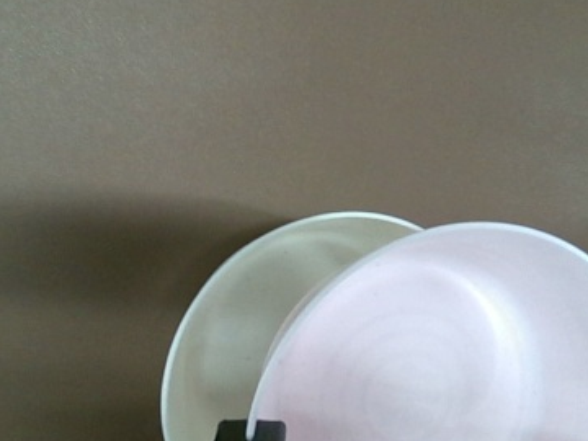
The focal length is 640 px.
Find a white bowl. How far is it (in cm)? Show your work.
Pixel: (227, 343)
Edge pixels: (162, 426), (350, 213)
Span in pixels = √((350 − 162)² + (426 − 213)²) = 284 px
Actual span ≈ 10.5 cm
Distance from the camera = focal length × actual span / span in pixels = 640 × 10.5 / 284 = 23.7 cm
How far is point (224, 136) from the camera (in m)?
0.227
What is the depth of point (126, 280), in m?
0.225
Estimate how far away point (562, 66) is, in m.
0.262
